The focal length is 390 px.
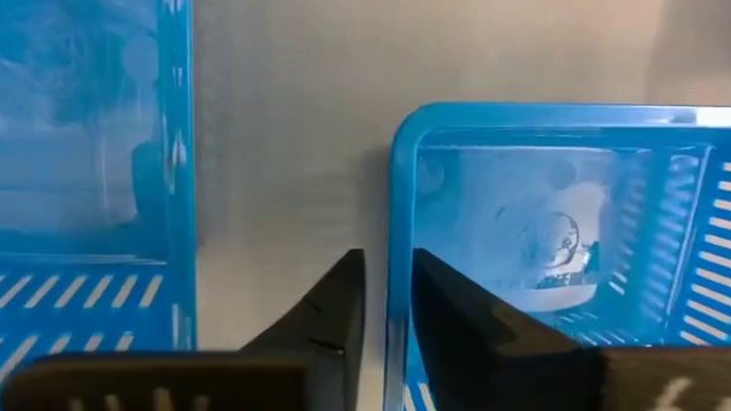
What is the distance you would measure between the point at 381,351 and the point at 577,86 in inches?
4.73

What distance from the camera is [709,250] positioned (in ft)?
0.480

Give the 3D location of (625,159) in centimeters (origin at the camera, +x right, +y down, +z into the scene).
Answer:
(9.6, -1.7, 14.5)

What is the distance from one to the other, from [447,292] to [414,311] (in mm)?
23

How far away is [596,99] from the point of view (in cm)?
14.0

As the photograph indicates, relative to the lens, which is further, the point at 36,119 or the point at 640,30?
the point at 640,30

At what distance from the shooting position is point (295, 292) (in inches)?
5.47

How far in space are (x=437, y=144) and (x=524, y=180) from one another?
36 millimetres

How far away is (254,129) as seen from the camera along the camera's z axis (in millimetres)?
123

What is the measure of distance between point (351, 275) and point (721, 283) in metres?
0.146

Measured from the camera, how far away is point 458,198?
0.139 meters

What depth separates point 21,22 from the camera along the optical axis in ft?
0.343

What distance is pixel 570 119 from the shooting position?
7.5 centimetres

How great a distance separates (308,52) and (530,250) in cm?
10.6

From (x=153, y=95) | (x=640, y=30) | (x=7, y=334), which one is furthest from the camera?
(x=640, y=30)

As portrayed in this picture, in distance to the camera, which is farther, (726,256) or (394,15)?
(726,256)

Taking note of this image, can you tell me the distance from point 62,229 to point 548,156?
163 millimetres

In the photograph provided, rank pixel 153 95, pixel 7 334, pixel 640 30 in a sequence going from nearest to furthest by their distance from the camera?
1. pixel 7 334
2. pixel 153 95
3. pixel 640 30

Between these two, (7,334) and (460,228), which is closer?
(7,334)

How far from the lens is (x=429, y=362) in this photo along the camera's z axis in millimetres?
89

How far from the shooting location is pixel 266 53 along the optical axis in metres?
0.118

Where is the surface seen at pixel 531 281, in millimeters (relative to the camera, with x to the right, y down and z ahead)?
(64, 29, 153)

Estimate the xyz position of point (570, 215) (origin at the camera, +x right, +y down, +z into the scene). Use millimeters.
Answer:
(77, 4, 149)
